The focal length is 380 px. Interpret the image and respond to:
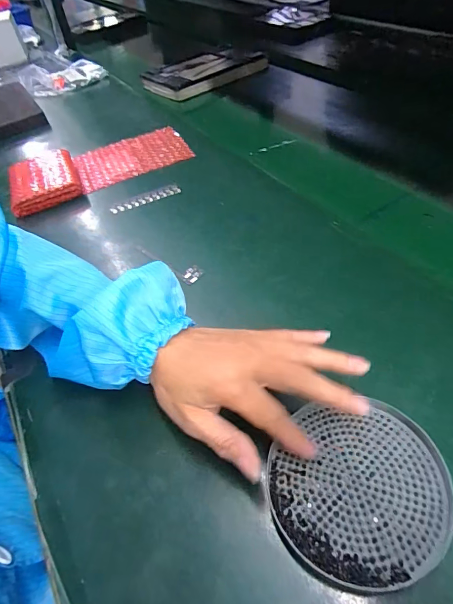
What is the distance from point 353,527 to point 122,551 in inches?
5.99

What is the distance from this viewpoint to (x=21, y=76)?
80.6 cm

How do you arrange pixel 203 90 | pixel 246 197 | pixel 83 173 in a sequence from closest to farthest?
pixel 246 197 → pixel 83 173 → pixel 203 90

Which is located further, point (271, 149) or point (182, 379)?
point (271, 149)

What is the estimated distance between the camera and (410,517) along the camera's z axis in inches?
9.33

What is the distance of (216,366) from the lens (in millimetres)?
247

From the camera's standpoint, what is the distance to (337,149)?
55.3 cm

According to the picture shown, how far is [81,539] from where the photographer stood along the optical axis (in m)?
0.261

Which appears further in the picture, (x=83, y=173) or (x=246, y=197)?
(x=83, y=173)

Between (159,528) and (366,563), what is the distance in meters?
0.135

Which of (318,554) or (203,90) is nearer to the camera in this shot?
(318,554)

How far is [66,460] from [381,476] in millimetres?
234

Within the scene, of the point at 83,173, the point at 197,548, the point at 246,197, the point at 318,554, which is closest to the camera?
the point at 318,554

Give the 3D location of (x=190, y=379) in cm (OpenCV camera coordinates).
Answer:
(-2.4, 5.1, 25.1)

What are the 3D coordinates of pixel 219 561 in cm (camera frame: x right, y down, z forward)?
(-0.4, 16.9, 24.9)

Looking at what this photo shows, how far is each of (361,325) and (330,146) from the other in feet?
1.117

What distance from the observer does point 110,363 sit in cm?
27.4

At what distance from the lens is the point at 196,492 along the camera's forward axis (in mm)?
277

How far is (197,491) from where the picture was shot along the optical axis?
0.277 m

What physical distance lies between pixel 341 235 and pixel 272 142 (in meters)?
0.244

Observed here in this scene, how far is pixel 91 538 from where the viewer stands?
0.856ft

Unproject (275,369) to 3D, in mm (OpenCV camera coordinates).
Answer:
(33, 45, 255)

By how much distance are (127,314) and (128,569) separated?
168mm
